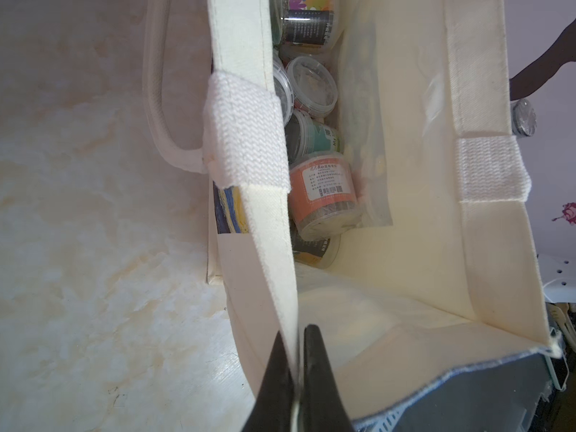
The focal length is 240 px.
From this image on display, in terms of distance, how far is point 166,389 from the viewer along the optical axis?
1.013ft

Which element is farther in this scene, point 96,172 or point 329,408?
point 96,172

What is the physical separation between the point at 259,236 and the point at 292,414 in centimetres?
4.9

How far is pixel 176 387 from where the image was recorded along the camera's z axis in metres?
0.313

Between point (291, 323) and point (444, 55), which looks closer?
point (291, 323)

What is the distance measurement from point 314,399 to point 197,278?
29.7cm

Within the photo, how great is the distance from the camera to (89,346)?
0.919ft

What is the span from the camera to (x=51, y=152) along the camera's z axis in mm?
275

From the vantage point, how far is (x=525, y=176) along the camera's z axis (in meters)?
0.138

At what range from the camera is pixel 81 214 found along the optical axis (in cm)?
28.3

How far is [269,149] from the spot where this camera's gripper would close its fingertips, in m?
0.071

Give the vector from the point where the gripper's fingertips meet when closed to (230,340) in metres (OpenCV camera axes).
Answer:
(-0.081, 0.114, 0.245)

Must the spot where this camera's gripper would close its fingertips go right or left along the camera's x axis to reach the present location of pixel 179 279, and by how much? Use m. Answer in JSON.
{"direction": "left", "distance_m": 0.144}

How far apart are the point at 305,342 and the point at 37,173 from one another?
0.347 metres

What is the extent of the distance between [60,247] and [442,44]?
0.401 meters

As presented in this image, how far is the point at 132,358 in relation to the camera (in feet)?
0.970

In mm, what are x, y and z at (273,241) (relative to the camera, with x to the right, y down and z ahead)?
(-5, 8, 89)

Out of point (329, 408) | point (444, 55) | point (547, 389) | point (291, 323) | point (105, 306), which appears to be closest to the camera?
point (329, 408)

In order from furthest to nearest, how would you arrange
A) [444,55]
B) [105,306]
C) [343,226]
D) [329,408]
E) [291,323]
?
[105,306] → [343,226] → [444,55] → [291,323] → [329,408]

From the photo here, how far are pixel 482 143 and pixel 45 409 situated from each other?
0.454 m

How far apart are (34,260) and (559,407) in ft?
4.005

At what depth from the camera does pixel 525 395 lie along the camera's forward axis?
24.67 inches

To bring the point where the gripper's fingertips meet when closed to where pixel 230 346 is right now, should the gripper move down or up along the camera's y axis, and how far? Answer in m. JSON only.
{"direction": "down", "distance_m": 0.122}

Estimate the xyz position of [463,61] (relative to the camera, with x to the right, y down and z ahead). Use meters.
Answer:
(0.114, -0.094, 0.150)

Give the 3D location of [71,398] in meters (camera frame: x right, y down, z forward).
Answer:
(-0.233, 0.184, 0.272)

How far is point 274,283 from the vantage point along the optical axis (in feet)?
0.287

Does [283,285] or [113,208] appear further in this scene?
[113,208]
